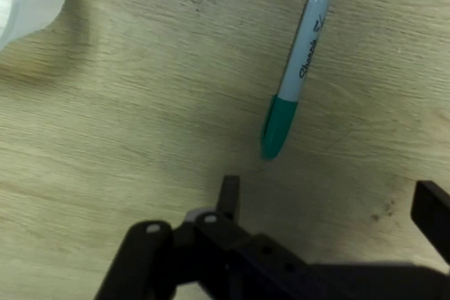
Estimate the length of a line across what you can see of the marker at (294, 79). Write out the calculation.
True span ≈ 1.8 cm
Endpoints: (281, 75), (303, 82)
Apparent span = √((303 - 281)² + (82 - 75)²) = 23 px
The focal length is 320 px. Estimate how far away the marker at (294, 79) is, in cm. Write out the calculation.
Distance from the camera = focal length × true span / apparent span = 320 × 1.8 / 23 = 25.0 cm
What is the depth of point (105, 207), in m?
0.317
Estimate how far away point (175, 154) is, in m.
0.296
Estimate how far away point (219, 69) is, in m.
0.265
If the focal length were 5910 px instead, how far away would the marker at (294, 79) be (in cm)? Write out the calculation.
Distance from the camera = focal length × true span / apparent span = 5910 × 1.8 / 23 = 462.5 cm
